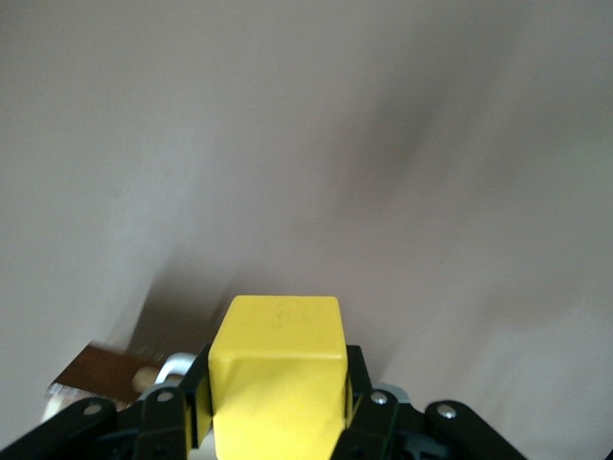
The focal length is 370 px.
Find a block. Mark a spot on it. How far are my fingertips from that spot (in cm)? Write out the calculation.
Where the fingertips would meet: at (284, 366), depth ~ 16.4 cm
Block: at (278, 356), depth ~ 12.8 cm
Ahead = object depth - fingertip depth = 12.8 - 16.4 = -3.6 cm
Right of the fingertips ~ 0.0 cm
Down from the fingertips ~ -1.6 cm
Total distance = sqrt(ahead**2 + right**2 + down**2) = sqrt((-3.6)**2 + 0.0**2 + (-1.6)**2) = 3.9 cm
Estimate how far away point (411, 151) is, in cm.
48.5
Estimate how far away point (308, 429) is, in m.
0.13
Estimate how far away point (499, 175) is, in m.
0.51
